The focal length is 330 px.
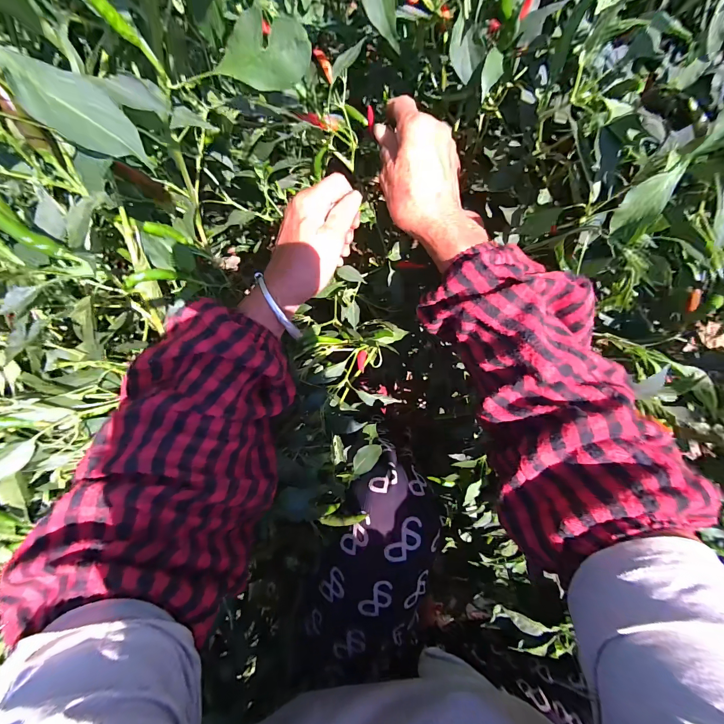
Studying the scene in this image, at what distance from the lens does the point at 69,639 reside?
6.69 inches

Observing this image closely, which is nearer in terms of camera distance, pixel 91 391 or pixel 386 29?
pixel 386 29

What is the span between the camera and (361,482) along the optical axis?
0.31m

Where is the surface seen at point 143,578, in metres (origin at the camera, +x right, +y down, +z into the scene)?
(-0.124, 0.123, 0.189)

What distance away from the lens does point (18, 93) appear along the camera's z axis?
0.12m

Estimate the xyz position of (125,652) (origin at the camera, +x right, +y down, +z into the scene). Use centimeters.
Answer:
(-11.9, 14.7, 16.9)

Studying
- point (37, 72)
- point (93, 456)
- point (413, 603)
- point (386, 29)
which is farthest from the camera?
point (413, 603)

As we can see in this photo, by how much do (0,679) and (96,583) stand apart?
57 millimetres

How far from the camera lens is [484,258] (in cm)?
23.6

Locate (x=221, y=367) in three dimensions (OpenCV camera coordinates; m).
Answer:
(-0.101, 0.004, 0.241)

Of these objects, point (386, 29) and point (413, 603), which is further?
point (413, 603)

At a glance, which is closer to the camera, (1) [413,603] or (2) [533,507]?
(2) [533,507]

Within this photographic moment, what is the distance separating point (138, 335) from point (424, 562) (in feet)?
1.05

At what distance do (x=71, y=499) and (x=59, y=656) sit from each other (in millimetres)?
79

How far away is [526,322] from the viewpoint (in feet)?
0.73

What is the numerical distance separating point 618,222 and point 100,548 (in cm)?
35.5

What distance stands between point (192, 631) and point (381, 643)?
18.4cm

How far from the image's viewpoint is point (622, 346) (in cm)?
28.3

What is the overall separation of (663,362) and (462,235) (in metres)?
0.19

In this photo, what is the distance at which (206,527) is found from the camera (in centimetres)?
22.9

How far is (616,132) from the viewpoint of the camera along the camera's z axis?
0.20 metres

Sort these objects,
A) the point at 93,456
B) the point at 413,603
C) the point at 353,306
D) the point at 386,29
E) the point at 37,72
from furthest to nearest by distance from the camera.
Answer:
1. the point at 353,306
2. the point at 413,603
3. the point at 93,456
4. the point at 386,29
5. the point at 37,72

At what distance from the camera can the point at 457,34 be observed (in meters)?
0.24
